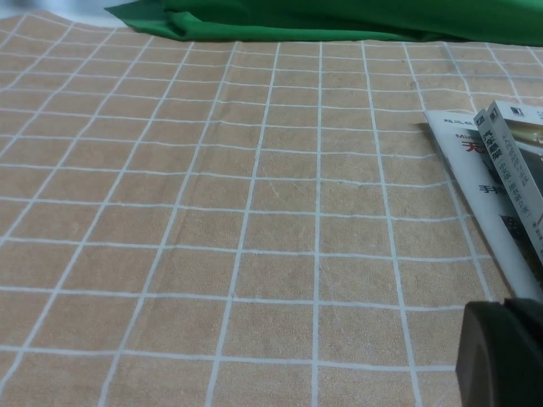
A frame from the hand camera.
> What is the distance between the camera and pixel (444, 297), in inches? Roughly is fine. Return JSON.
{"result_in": 12}
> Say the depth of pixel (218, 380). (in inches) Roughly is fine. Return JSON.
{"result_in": 11}
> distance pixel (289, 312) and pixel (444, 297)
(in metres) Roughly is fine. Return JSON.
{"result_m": 0.10}
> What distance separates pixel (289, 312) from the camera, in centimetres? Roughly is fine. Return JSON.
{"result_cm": 31}
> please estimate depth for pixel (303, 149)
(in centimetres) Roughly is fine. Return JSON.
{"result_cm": 46}
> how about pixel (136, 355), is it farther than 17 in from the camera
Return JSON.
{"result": false}
